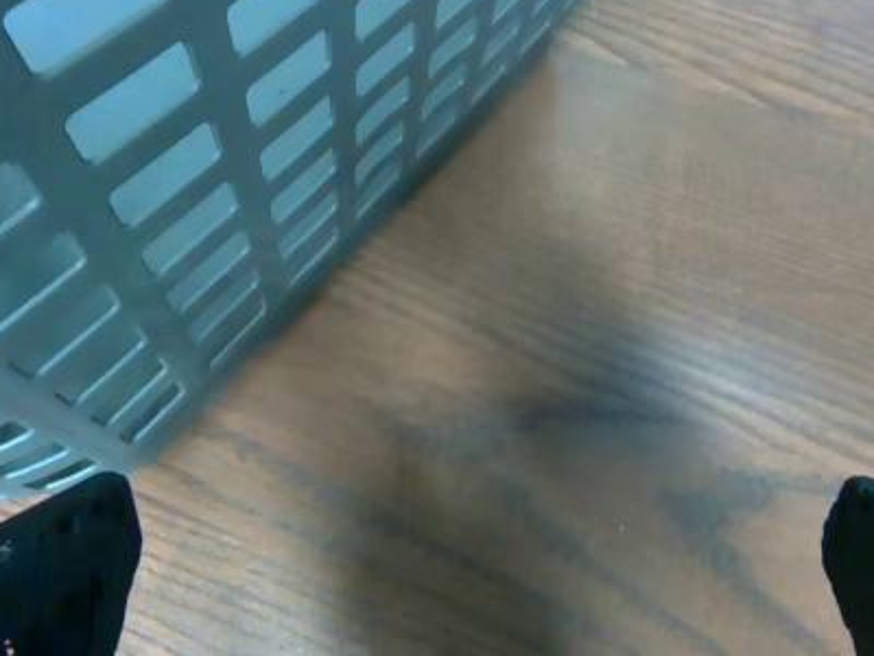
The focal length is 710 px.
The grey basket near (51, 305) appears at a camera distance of 14.1 centimeters.
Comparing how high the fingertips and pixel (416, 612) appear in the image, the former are higher.
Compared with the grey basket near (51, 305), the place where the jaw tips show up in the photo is lower.
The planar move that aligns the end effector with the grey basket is 8.4 centimeters left and 0.3 centimeters up.
